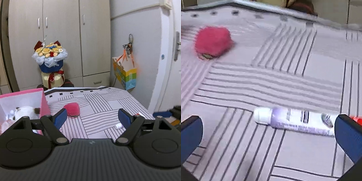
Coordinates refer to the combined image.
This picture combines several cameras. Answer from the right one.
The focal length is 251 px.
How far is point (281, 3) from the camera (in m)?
0.861
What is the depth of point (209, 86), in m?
0.319
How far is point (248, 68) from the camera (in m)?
0.344
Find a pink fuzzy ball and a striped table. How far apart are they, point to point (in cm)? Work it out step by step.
Pink fuzzy ball: pixel (212, 40), depth ≈ 36.3 cm
Striped table: pixel (285, 71), depth ≈ 33.6 cm
Offset across the image ≈ 11.4 cm
Depth offset = 36.3 - 33.6 = 2.7 cm
Total distance = sqrt(offset across the image^2 + depth offset^2) = sqrt(11.4^2 + 2.7^2) = 11.7 cm
